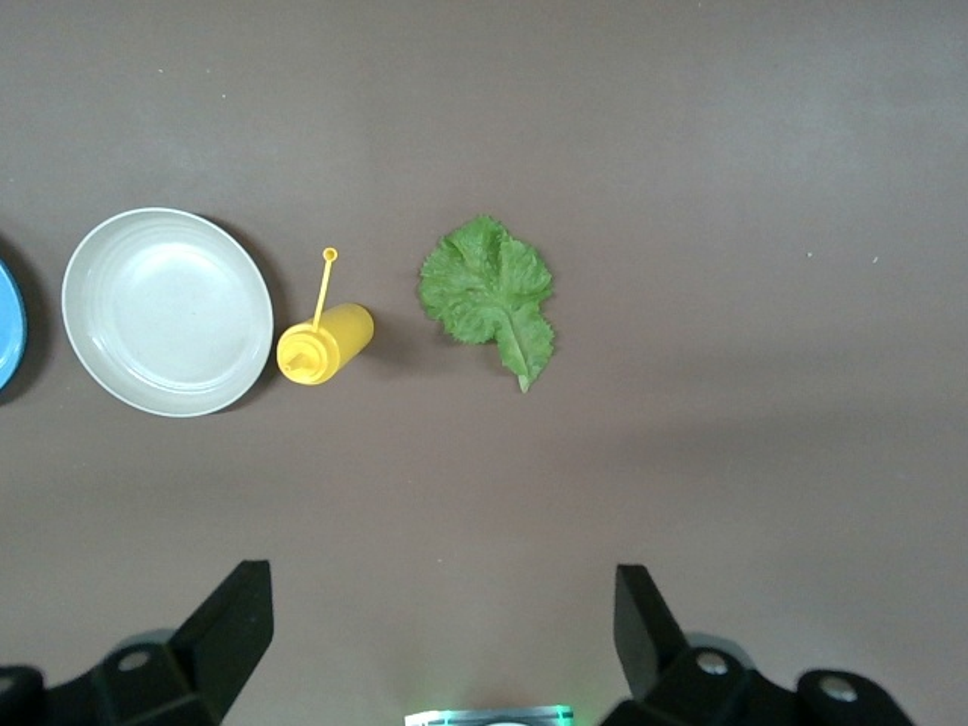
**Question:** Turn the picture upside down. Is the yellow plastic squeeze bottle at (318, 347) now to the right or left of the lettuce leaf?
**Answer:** Right

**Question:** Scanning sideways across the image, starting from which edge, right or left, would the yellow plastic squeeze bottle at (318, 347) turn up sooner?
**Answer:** Left

